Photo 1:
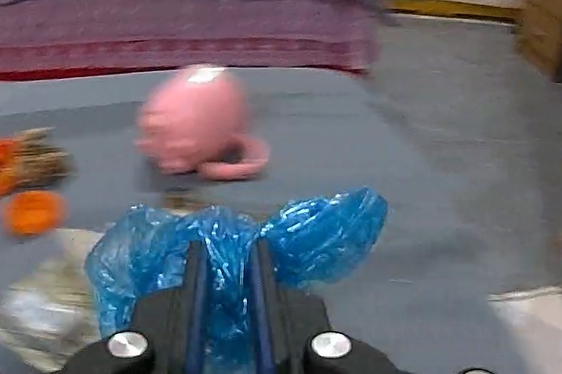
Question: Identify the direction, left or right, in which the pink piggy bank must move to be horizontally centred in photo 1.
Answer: right

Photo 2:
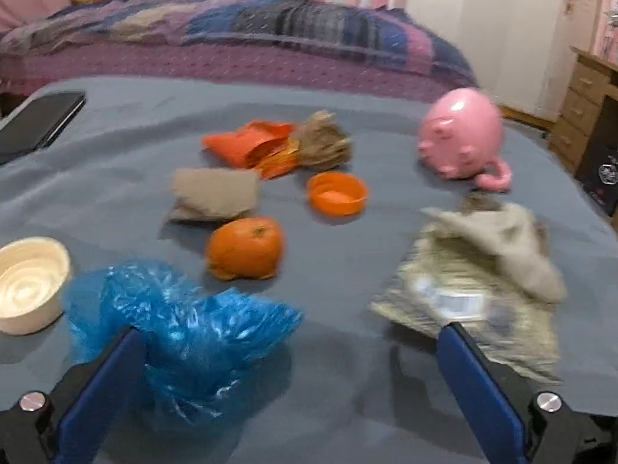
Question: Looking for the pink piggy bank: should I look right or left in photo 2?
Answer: right

